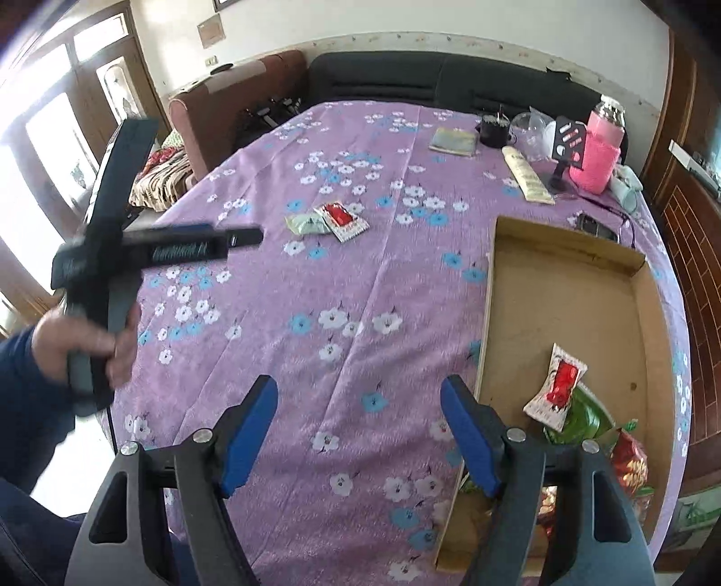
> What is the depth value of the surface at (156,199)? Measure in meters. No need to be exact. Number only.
1.60
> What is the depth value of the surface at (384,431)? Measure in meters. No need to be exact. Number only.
0.20
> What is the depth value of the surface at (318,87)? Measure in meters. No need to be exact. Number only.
1.31
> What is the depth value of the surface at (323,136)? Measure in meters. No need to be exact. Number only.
0.51
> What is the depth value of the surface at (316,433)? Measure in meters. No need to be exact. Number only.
0.20
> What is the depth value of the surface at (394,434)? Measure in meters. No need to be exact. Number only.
0.19
